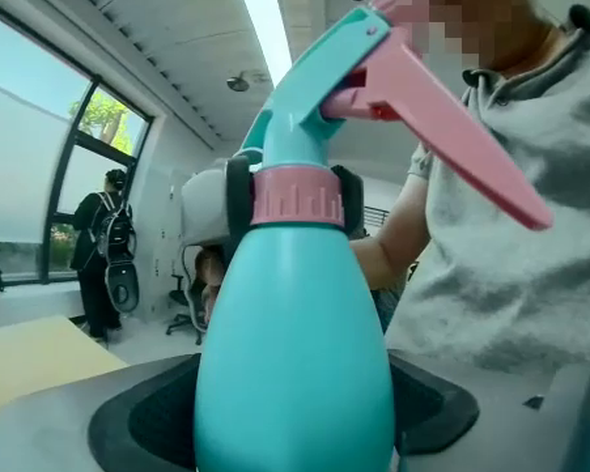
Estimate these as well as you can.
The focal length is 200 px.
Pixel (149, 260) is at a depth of 1.97 meters.
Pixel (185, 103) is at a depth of 2.30 meters.
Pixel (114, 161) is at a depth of 1.84 meters.
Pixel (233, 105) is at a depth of 2.36 meters.
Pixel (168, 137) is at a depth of 2.31 meters.
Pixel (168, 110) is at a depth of 2.15 meters.
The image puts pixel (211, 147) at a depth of 3.25 meters.
